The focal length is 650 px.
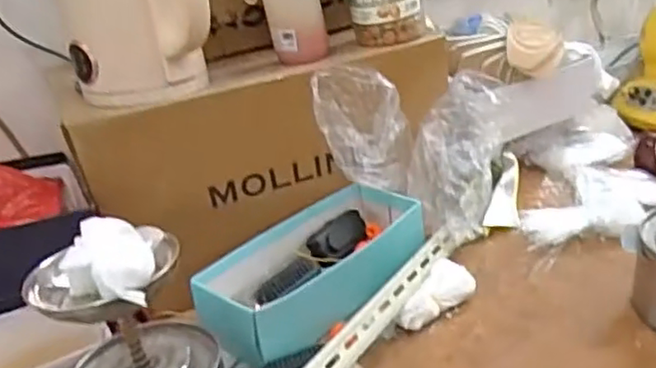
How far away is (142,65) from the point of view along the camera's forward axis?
80.0 centimetres

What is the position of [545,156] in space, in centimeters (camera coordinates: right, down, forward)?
(38.6, -4.8, 111.7)

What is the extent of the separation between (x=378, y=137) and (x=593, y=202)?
0.333 metres

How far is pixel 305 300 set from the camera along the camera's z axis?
780 millimetres

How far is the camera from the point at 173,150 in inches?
33.09

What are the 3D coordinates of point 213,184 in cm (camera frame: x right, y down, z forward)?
(-14.3, 0.3, 87.9)

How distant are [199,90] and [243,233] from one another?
0.674ft

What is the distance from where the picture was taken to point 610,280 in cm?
81.0

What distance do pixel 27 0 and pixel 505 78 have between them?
655 millimetres

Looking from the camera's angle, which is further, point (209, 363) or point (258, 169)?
point (258, 169)

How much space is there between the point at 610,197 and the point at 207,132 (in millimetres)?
567

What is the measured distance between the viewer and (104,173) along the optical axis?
2.750 ft

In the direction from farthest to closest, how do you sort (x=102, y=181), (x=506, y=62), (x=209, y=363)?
(x=506, y=62)
(x=102, y=181)
(x=209, y=363)

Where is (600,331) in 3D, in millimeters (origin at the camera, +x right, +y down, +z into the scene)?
(328, 177, 739)

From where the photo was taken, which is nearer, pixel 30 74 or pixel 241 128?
pixel 241 128

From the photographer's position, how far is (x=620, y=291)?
2.587 ft

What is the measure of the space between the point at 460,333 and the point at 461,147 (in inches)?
10.82

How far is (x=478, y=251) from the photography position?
91.9 cm

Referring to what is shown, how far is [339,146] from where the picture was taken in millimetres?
870

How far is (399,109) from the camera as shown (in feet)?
3.000

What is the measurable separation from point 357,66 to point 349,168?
0.443ft

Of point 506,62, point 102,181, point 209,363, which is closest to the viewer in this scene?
point 209,363

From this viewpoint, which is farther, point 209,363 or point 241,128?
point 241,128
